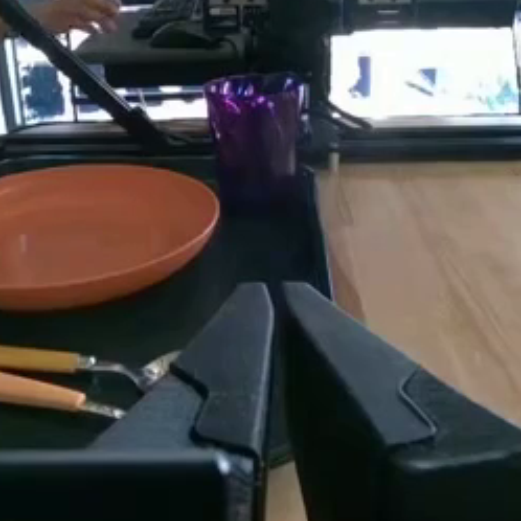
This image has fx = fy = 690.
The estimate for the length of the cup @ (256,101) is thirteen centimetres.
The true width of the cup @ (256,101) is eight centimetres.
Looking through the camera, the plate @ (51,237) is about fifty-nine centimetres away.
